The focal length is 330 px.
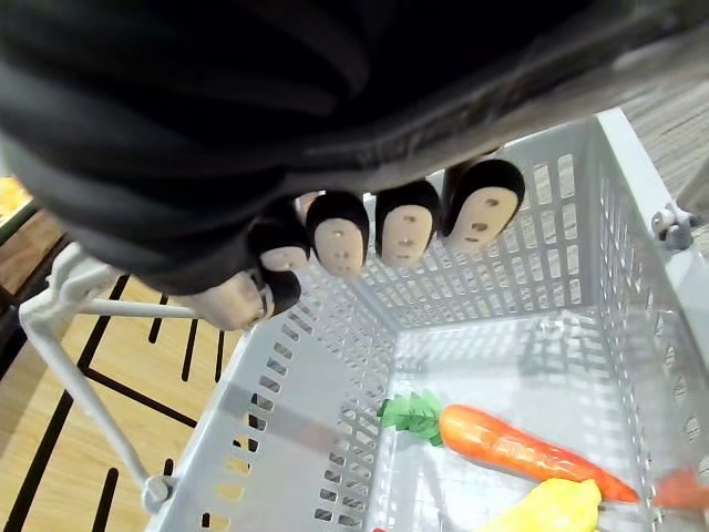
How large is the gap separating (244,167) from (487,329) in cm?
32.9

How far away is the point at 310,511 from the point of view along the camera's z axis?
9.84 inches

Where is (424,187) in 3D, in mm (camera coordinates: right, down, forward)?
(18, -20, 75)

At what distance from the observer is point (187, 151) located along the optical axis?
5.9cm

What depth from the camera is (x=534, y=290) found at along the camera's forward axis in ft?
0.988

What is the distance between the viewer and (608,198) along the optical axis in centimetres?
18.5

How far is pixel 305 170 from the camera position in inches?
2.90

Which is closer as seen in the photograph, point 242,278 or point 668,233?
point 242,278

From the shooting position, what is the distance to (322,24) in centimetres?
5.2

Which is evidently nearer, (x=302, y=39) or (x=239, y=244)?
(x=302, y=39)

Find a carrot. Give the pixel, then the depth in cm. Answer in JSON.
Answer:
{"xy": [521, 444], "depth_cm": 26.0}

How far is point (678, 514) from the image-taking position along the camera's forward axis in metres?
0.138

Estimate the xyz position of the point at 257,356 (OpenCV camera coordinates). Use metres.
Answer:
(-0.061, 0.054, 0.231)

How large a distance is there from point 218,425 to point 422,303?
0.232 metres

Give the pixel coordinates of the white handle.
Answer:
(61, 290)

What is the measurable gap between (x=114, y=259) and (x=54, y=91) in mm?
28

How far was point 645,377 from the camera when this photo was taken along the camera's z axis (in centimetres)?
17.7

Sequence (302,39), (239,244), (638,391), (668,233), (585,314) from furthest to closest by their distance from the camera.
1. (585,314)
2. (638,391)
3. (668,233)
4. (239,244)
5. (302,39)

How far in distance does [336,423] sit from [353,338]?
0.080 meters
